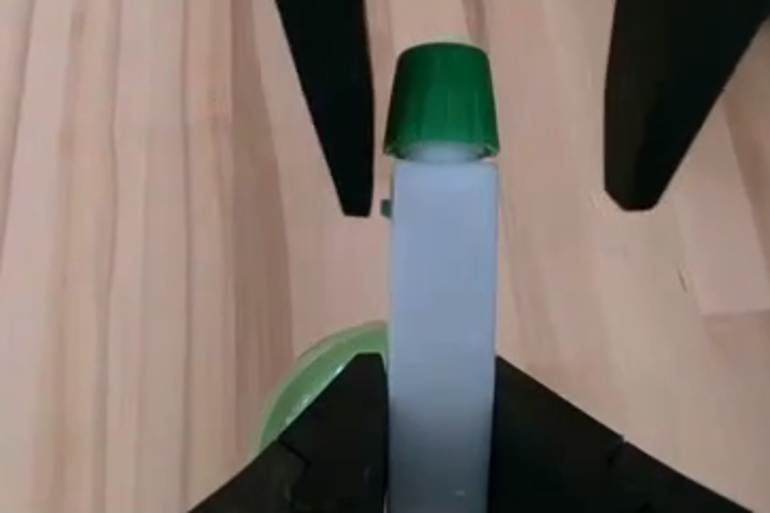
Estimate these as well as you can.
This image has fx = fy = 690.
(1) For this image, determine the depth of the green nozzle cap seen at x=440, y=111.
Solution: Looks like 0.09 m.
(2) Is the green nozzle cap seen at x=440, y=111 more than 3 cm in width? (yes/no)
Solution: no
